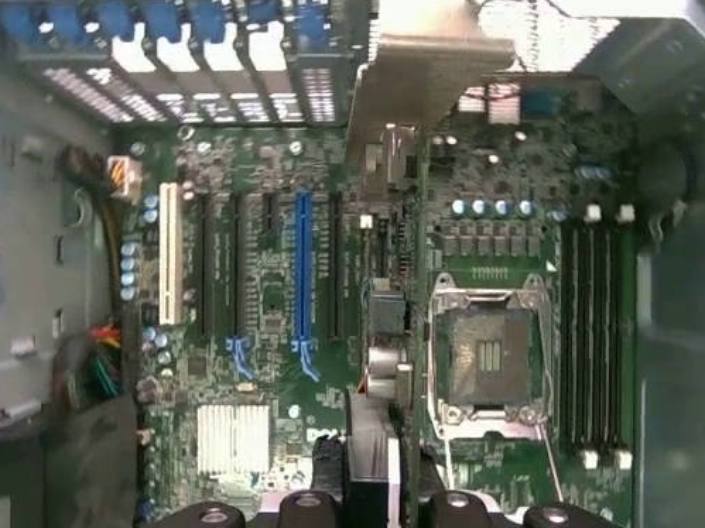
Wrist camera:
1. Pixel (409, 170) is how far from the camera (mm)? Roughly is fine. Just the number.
128
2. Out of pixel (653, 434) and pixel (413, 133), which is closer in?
pixel (413, 133)
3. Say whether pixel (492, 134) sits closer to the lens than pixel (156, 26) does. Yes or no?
No.
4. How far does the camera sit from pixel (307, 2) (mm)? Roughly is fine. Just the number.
228
